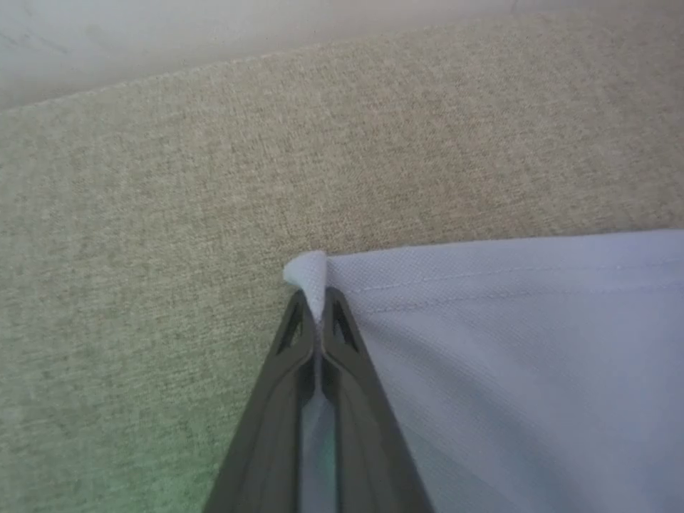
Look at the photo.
Tell me whether the point at (628, 204) is closer to the camera than the point at (27, 423). (yes/no)
No.

Report the depth value at the point at (191, 486). (Unit: inches) No need to be exact. Number only.
4

From where this photo was taken, how far away is the point at (236, 167)? (Unit: inches) No need to be exact. Number only.
5

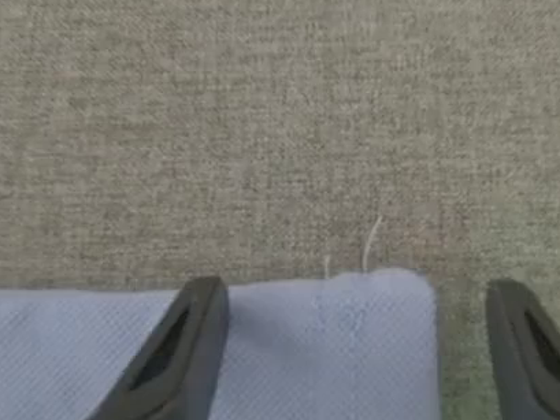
Tell me whether the point at (236, 19) is closer to the camera than the point at (102, 337). (yes/no)
No.

Report the depth value at the point at (93, 48). (Unit: inches) No need to be exact. Number only.
6

From where this photo was taken, how far away is the point at (348, 348)? (Unit: inches) No need to be exact. Number only.
4

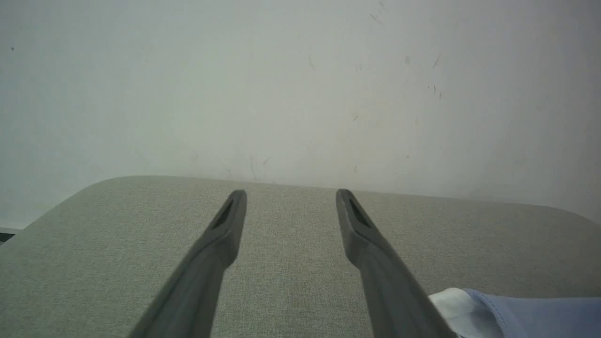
Tell me whether the point at (471, 234) is closer to the camera than the point at (393, 29). (yes/no)
Yes.

Report the depth value at the point at (404, 157). (Unit: inches) No need to be exact. Number only.
23

From where this photo was taken, how far away is the point at (512, 83)? (Unit: inches) No need to be exact. Number only.
20

